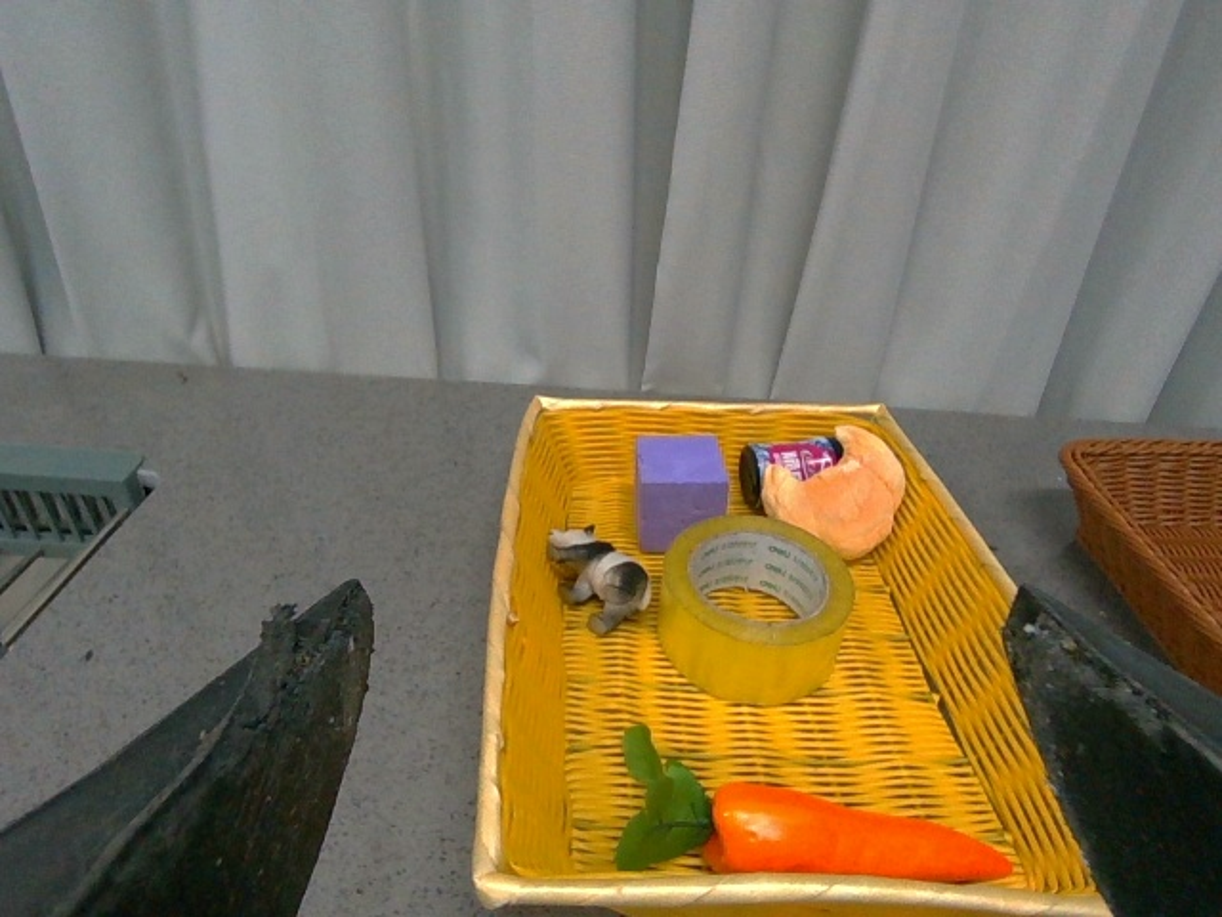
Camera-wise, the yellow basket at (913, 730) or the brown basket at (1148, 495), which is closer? the yellow basket
